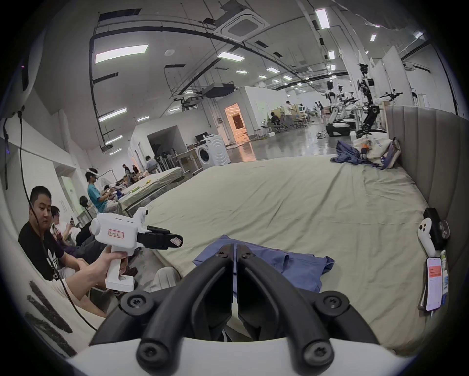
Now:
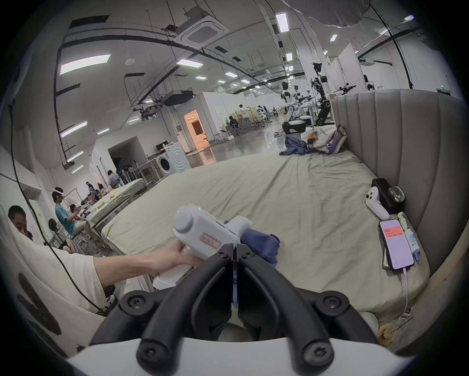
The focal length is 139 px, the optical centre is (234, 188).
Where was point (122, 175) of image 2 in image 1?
[159, 161]
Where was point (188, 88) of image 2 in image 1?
[229, 81]
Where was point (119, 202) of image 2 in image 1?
[154, 188]
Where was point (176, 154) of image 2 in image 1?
[216, 146]
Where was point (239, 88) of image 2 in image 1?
[281, 84]
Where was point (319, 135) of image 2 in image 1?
[374, 146]
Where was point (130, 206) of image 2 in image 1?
[166, 195]
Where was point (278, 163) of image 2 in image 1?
[331, 170]
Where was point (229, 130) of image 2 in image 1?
[270, 126]
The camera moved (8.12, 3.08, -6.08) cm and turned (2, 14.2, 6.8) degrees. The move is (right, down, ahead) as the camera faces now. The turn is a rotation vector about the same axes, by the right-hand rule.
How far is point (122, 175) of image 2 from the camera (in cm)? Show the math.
In image 1: (159, 161)
Lens distortion: too large to triangulate
Depth by eye ≈ 502.1 cm
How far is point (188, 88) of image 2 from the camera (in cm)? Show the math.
In image 1: (229, 81)
Lens distortion: too large to triangulate
Depth by eye ≈ 610.4 cm
